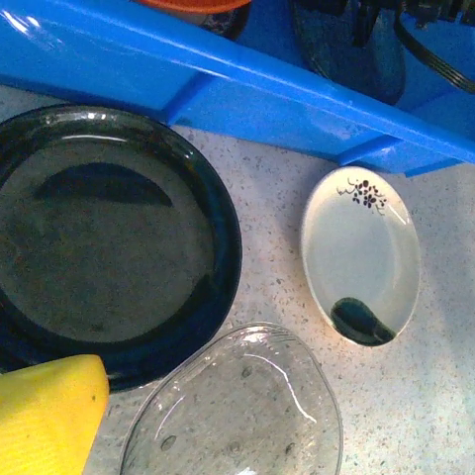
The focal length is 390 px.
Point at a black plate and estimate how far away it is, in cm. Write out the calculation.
Pixel: (105, 246)
Edge pixels: (105, 108), (105, 366)
Apparent size = 366 - 108 = 258 px
True size: about 13.5 cm
Depth = focal length * true size / apparent size = 390 * 13.5 / 258 = 20.4 cm
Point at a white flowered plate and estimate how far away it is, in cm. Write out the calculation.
Pixel: (358, 235)
Edge pixels: (346, 167), (376, 344)
Apparent size = sqrt((376 - 346)^2 + (344 - 167)^2) = 180 px
True size: about 15.0 cm
Depth = focal length * true size / apparent size = 390 * 15.0 / 180 = 32.5 cm
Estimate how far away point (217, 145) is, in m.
0.27
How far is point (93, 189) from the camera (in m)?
0.21
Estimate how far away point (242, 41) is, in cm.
28.9
